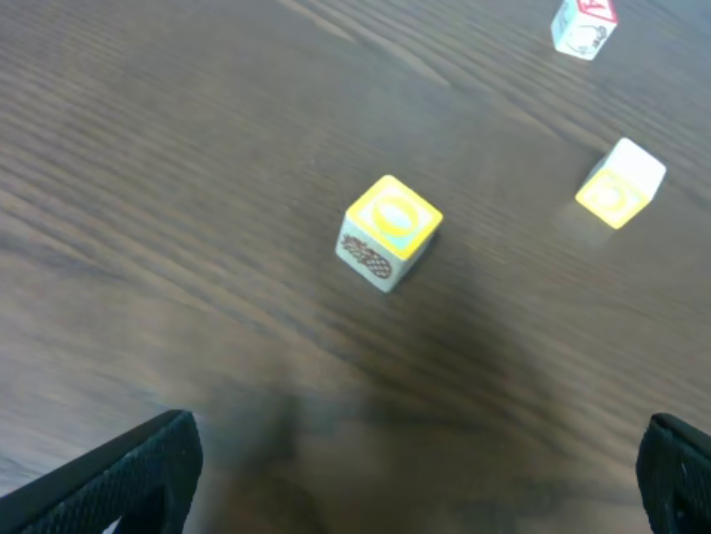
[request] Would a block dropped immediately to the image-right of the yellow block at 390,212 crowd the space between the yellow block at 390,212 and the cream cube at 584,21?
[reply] yes
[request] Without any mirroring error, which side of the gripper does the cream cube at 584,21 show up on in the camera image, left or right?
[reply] right
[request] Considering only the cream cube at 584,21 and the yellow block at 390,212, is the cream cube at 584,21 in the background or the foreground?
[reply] the background
